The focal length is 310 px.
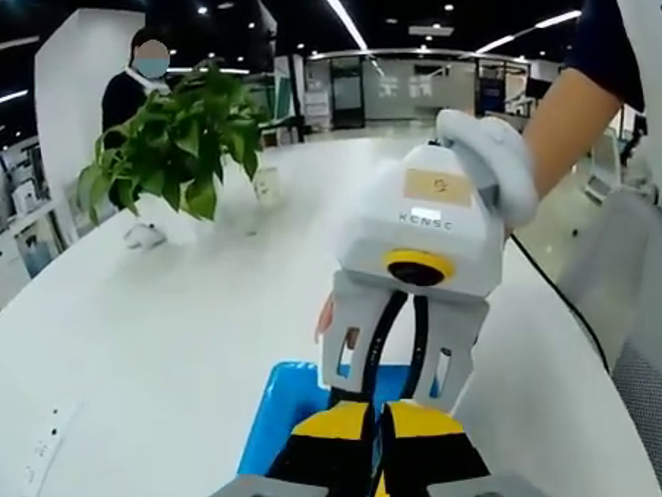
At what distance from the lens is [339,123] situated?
5.90 metres

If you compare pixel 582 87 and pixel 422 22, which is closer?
pixel 582 87

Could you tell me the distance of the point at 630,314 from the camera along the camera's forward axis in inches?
8.65

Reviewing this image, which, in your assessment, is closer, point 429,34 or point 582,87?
point 582,87

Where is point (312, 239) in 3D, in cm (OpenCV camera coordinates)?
(-3.2, -1.5, 53.8)

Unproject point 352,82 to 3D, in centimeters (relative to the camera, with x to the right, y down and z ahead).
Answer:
(32.7, -331.3, 555.5)

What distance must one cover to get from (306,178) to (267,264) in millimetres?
516

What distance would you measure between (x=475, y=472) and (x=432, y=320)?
0.329 ft

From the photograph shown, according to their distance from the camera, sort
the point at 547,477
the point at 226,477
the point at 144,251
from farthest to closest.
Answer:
1. the point at 144,251
2. the point at 226,477
3. the point at 547,477

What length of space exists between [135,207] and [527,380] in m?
0.69

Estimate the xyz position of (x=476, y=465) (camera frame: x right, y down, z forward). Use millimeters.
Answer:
(36, 56, 59)

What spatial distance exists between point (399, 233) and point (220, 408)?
24.1 cm

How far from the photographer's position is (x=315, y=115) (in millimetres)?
5970

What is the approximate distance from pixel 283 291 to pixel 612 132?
7.903 feet

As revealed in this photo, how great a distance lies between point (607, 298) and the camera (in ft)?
0.84

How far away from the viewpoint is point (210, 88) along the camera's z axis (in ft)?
1.61

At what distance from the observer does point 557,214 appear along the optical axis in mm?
2265

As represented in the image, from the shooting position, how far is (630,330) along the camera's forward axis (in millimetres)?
214

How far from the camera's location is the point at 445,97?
523.2 cm

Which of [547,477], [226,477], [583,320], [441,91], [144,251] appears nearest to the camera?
[547,477]

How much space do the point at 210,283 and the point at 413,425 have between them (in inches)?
16.35

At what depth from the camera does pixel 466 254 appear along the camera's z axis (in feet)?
0.35

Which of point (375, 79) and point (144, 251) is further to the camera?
point (375, 79)
